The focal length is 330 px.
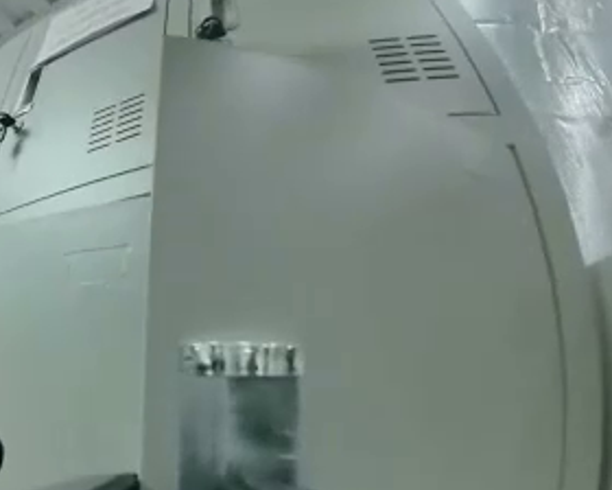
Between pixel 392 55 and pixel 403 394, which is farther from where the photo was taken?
pixel 392 55

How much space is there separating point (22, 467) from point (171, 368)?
0.578ft

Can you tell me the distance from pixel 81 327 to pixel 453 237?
283mm

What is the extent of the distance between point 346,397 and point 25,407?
0.868 ft

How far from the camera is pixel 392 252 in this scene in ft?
0.717

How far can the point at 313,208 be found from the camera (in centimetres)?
23.1

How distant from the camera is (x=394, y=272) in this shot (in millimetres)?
214

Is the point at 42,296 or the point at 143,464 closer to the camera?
the point at 143,464

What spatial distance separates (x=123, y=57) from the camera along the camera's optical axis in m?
0.347

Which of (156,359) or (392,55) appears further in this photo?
(392,55)

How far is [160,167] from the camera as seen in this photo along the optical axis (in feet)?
0.829

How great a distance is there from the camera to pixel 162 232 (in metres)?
0.233

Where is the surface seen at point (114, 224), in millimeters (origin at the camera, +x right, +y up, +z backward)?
(-159, 24, -252)

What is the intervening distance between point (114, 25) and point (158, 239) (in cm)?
36.4

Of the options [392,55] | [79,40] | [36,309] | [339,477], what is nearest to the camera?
[339,477]

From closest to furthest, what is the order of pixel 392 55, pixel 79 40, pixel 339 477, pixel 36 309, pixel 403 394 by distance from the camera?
pixel 339 477, pixel 403 394, pixel 36 309, pixel 392 55, pixel 79 40

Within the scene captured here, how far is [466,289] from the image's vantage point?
0.712 feet

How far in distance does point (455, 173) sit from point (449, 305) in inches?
3.81

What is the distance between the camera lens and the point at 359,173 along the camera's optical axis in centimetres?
24.3

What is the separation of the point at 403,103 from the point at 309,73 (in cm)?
8.4

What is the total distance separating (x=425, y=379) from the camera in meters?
0.196

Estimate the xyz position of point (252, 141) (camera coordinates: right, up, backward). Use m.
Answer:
(-0.037, 0.080, -0.255)

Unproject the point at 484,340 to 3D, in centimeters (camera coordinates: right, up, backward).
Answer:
(11.5, -5.4, -20.9)
